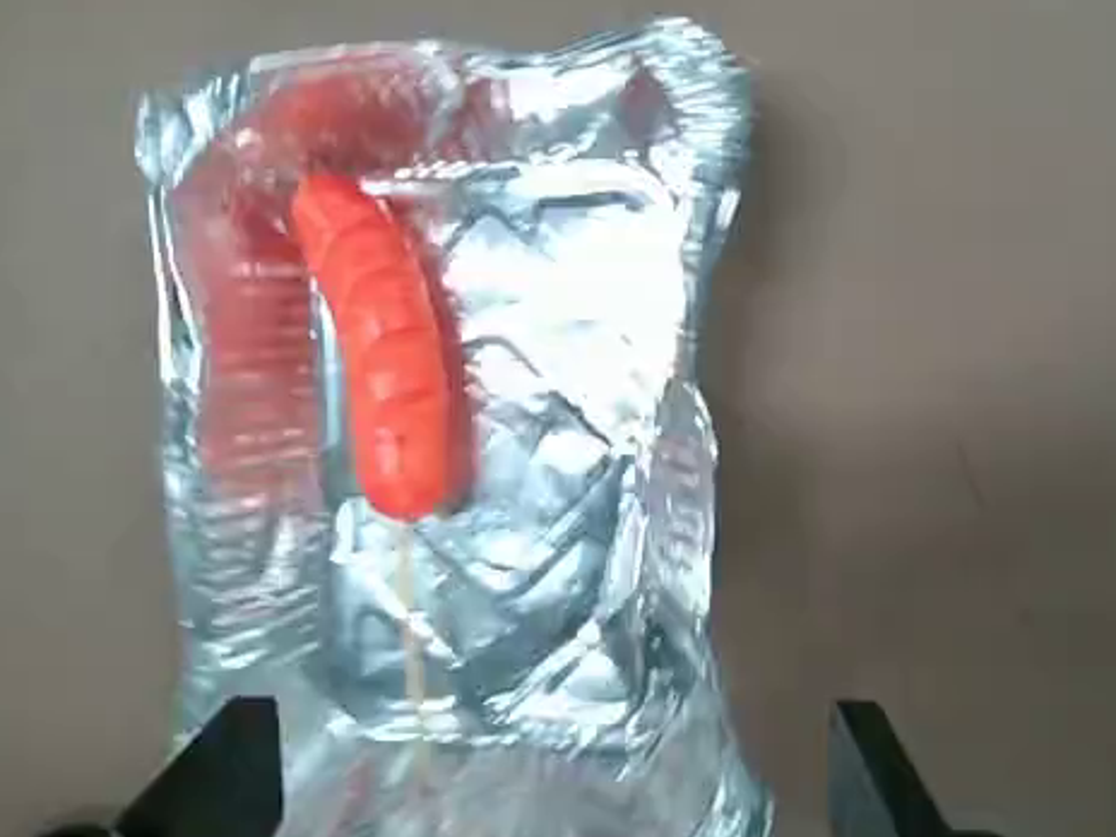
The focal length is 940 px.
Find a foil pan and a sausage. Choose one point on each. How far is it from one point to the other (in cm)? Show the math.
Foil pan: at (561, 539), depth ≈ 26.6 cm
Sausage: at (393, 352), depth ≈ 26.3 cm
Difference across the image ≈ 7.1 cm
Depth difference = 26.6 - 26.3 = 0.3 cm
Total distance = √(difference across the image² + depth difference²) = √(7.1² + 0.3²) = 7.1 cm
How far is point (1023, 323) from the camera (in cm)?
26.9
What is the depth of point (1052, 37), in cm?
26.1
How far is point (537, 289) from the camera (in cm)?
26.5
